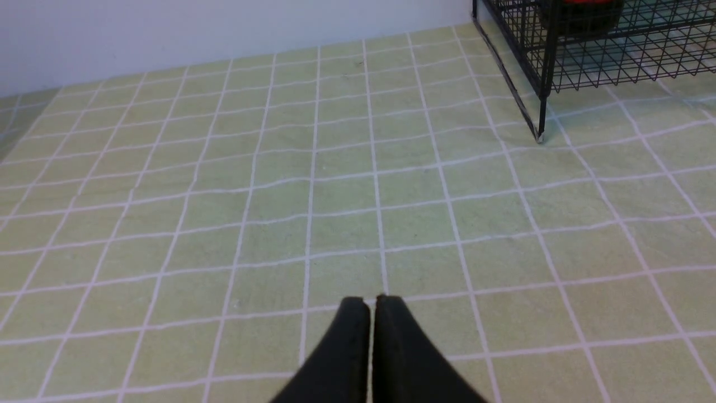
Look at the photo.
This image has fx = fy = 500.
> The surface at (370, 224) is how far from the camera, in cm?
33.9
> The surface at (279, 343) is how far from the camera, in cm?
27.8
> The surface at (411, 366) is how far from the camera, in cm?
8.3
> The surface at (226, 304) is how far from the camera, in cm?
30.3
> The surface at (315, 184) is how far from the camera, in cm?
37.8
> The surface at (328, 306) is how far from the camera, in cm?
29.3
